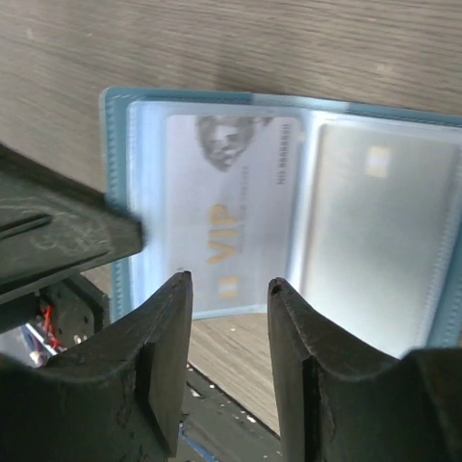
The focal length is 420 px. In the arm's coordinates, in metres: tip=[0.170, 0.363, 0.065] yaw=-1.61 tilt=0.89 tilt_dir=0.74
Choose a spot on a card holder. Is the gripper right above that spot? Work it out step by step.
Card holder: pixel (333, 194)
Spot straight below the gripper: (301, 253)
Error right in the image ~ 0.013 m
Error up in the image ~ 0.028 m
Image right, in the arm's axes = (cos(yaw), sin(yaw)) = (cos(-1.61), sin(-1.61)) = (-0.039, -0.999)
Image up, in the arm's axes = (-sin(yaw), cos(yaw)) = (0.999, -0.039)
Move = error right * image right + error up * image up = 0.013 * (-0.039, -0.999) + 0.028 * (0.999, -0.039) = (0.027, -0.014) m
Target = tip + move = (0.170, 0.363) + (0.027, -0.014) = (0.197, 0.349) m
Distance to move = sqrt(0.027**2 + (-0.014)**2) = 0.030 m
Lined up (within 0.02 m)? 0.030 >= 0.02, so no
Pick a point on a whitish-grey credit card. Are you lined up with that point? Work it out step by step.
Whitish-grey credit card: pixel (231, 154)
Spot straight below the gripper: (301, 253)
Error right in the image ~ -0.018 m
Error up in the image ~ 0.044 m
Image right, in the arm's axes = (cos(yaw), sin(yaw)) = (cos(-1.61), sin(-1.61)) = (-0.039, -0.999)
Image up, in the arm's axes = (-sin(yaw), cos(yaw)) = (0.999, -0.039)
Move = error right * image right + error up * image up = -0.018 * (-0.039, -0.999) + 0.044 * (0.999, -0.039) = (0.045, 0.016) m
Target = tip + move = (0.170, 0.363) + (0.045, 0.016) = (0.215, 0.379) m
Distance to move = sqrt(0.045**2 + 0.016**2) = 0.048 m
Lined up (within 0.02 m)? 0.048 >= 0.02, so no
